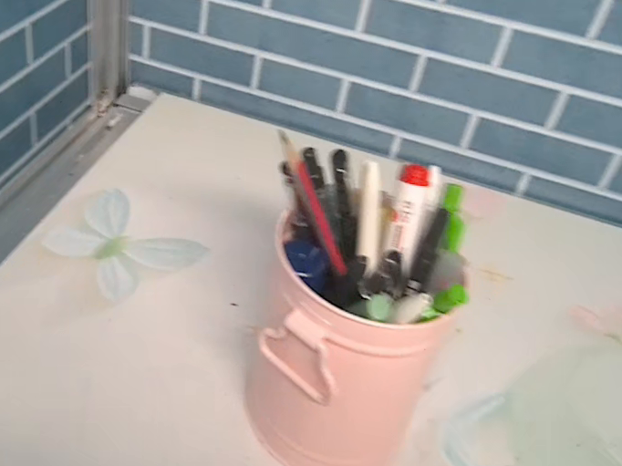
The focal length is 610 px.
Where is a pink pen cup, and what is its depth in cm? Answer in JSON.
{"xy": [338, 370], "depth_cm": 27.3}
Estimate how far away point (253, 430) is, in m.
0.335
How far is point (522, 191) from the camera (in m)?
0.586
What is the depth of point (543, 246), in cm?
50.3
